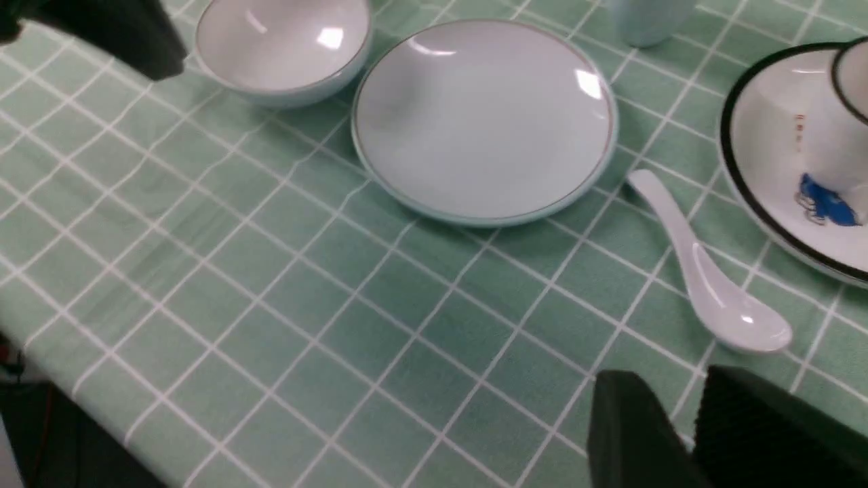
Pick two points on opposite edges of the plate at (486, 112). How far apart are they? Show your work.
True size: about 18.2 cm
Opposite edges: (352, 123), (617, 123)
Apparent size = 617 - 352 = 265 px
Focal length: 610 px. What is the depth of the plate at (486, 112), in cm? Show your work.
Depth = focal length * true size / apparent size = 610 * 18.2 / 265 = 41.9 cm
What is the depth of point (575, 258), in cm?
39.6
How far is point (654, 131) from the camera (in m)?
0.441
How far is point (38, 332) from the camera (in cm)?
38.6
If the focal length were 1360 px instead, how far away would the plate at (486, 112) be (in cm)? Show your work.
Depth = focal length * true size / apparent size = 1360 * 18.2 / 265 = 93.4 cm
